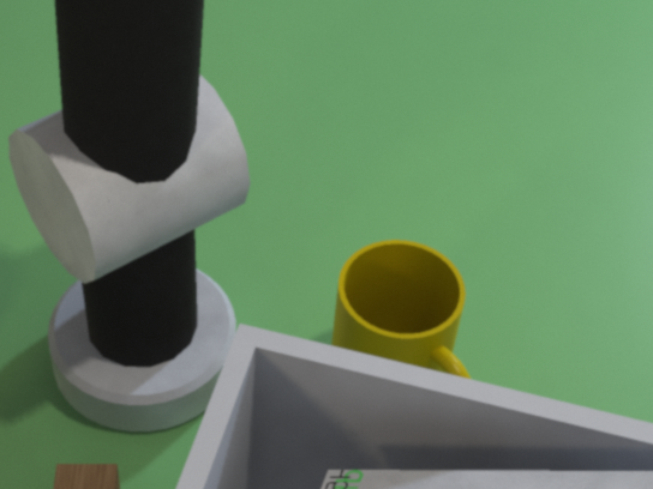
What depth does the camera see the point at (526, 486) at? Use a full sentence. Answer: Looking through the camera, the point at (526, 486) is about 50.3 cm away.
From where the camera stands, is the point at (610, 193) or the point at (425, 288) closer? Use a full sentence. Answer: From the camera's viewpoint, the closer of the point at (610, 193) and the point at (425, 288) is the point at (425, 288).
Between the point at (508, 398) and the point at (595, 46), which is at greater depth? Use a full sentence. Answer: For the point at (508, 398) versus the point at (595, 46), the deeper object is the point at (595, 46).
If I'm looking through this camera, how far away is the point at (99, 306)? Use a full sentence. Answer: The estimated depth of the point at (99, 306) from the camera is 66.0 cm.
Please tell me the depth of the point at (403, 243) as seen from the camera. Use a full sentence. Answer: The camera sees the point at (403, 243) at a depth of 67.7 cm.
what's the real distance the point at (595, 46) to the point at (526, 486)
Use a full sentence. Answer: Between the point at (595, 46) and the point at (526, 486), the distance is 54.7 cm.
